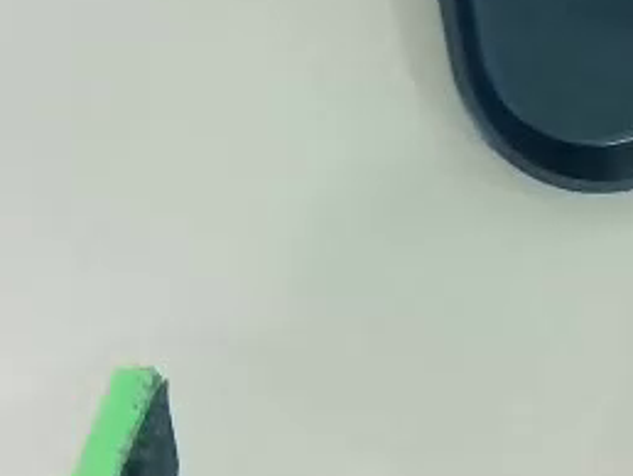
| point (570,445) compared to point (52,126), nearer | point (52,126) |
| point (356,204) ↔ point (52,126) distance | 11.0 cm |
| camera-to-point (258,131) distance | 29.8 cm |
